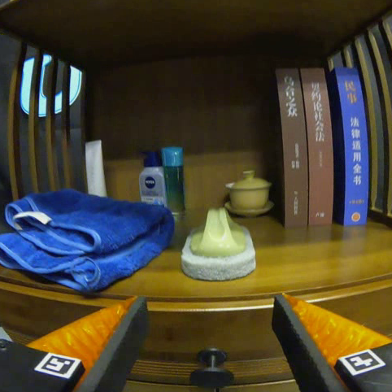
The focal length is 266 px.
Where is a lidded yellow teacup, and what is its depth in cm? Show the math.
Position in the image: (249, 193)
Opposite edges: (227, 193), (268, 193)
Span in the image = 268 - 227 = 41 px
Physical span: about 6.9 cm
Depth = focal length * physical span / span in the image = 266 * 6.9 / 41 = 44.8 cm
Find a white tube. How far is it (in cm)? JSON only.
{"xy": [95, 168], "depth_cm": 44.8}
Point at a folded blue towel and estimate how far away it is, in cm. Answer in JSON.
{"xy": [81, 238], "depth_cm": 23.5}
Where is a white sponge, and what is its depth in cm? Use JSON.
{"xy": [217, 245], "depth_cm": 23.7}
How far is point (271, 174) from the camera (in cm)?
51.7
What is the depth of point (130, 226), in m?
0.270
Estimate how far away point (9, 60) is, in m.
0.728
